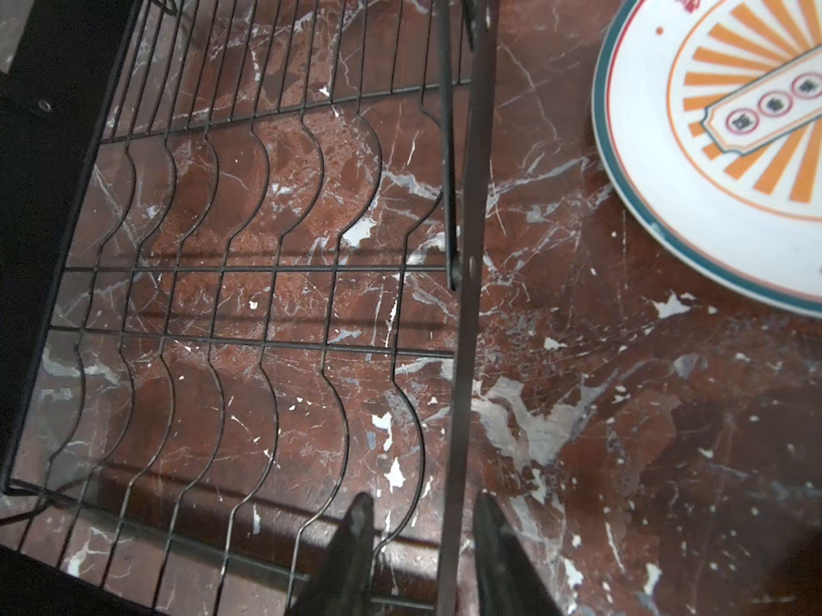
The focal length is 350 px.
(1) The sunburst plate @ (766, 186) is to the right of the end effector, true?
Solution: Yep.
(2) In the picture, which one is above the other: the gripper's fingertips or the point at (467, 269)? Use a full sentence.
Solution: The point at (467, 269) appears above the gripper's fingertips in the picture.
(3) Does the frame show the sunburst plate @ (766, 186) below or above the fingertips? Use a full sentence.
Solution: In the frame, the sunburst plate @ (766, 186) is above the fingertips.
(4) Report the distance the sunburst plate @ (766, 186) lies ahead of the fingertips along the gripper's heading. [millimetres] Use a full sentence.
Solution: Depth-wise, along the approach, the sunburst plate @ (766, 186) lies in front of the fingers by 86 mm.
